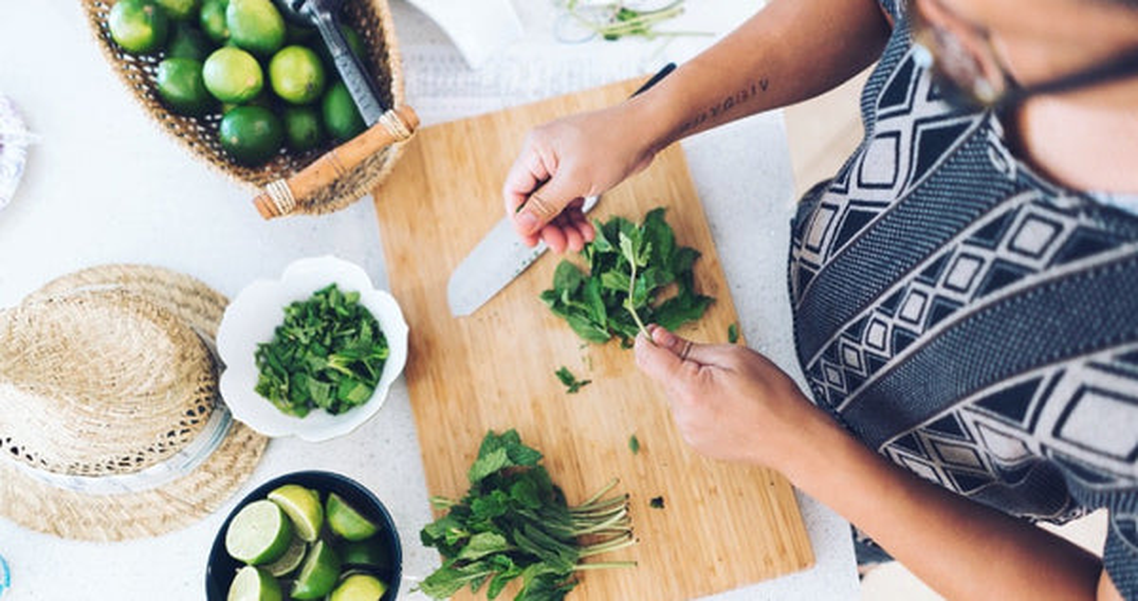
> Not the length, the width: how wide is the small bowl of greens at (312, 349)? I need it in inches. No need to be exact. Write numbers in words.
seven inches
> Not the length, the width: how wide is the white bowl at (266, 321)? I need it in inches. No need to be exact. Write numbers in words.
six inches
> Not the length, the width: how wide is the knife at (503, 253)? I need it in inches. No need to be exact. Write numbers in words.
two inches
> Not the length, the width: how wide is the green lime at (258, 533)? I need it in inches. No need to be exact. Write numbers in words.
two inches
